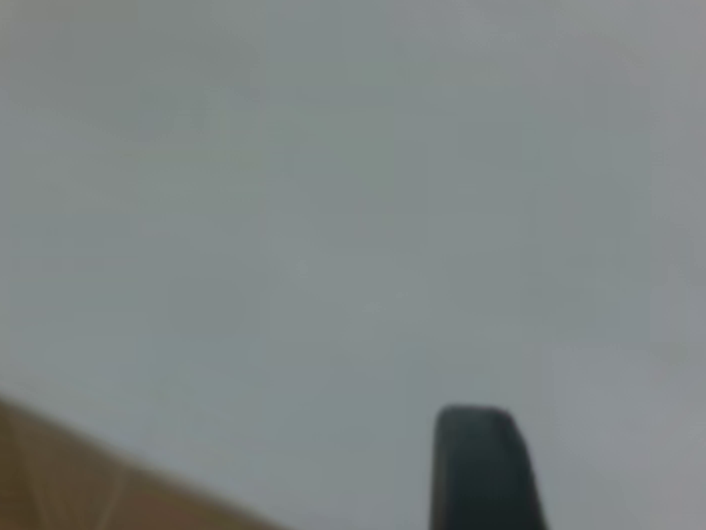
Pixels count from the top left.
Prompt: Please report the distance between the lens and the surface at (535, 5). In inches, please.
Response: The surface at (535, 5) sits about 19.0 inches away.

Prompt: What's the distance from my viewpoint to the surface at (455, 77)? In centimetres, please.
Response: The surface at (455, 77) sits about 47.0 centimetres away.

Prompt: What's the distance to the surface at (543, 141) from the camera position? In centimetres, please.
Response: The camera is 46.6 centimetres from the surface at (543, 141).

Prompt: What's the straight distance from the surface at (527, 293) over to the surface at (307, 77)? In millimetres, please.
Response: Somewhere around 115 millimetres.

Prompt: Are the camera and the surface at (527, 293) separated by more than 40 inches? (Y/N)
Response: N

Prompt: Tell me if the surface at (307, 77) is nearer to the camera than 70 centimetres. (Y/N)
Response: Y

